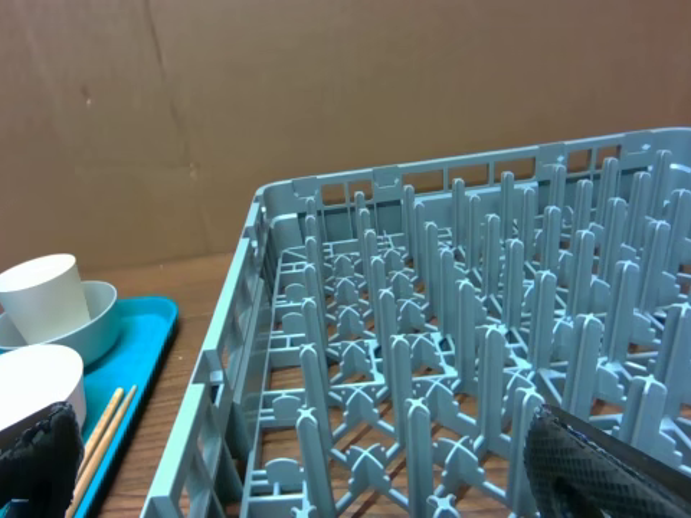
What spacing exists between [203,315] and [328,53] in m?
0.33

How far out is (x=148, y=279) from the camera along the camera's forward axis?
58.9cm

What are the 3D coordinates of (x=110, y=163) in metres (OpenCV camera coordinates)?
(-0.301, -0.122, 0.569)

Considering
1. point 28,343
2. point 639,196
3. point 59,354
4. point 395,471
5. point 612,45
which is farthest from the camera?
point 612,45

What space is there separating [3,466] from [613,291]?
14.02 inches

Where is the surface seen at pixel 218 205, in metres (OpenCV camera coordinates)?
(-0.169, -0.071, 0.602)

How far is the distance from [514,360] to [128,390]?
31.7 cm

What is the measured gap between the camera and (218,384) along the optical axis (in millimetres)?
242

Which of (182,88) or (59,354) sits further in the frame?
(182,88)

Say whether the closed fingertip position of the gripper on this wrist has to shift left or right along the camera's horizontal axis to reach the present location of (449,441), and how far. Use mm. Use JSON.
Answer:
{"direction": "right", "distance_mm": 72}

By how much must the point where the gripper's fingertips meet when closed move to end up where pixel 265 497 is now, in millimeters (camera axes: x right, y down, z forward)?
(-37, 103, 171)

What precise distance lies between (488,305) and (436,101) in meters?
0.26

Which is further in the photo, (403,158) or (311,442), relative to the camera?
(403,158)

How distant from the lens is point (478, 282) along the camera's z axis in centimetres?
47.9

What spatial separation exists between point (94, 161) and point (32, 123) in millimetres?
85

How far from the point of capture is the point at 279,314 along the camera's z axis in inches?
17.70

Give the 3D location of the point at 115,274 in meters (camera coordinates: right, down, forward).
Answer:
(-0.316, 0.021, 0.614)

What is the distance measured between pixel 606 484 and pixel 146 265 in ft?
2.11

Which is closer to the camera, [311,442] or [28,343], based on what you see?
[311,442]

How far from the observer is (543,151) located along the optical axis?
0.52 m

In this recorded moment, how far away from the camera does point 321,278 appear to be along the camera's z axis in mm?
511

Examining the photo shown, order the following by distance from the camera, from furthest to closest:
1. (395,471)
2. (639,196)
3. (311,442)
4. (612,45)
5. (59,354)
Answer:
(612,45), (639,196), (59,354), (395,471), (311,442)

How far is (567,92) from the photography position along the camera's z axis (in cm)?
56.8

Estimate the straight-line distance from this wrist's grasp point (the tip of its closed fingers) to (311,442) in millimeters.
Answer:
165

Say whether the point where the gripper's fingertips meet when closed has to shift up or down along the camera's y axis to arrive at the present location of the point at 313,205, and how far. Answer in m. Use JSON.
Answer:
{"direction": "up", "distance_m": 0.097}

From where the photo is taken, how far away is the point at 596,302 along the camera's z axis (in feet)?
1.30

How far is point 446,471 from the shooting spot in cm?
28.3
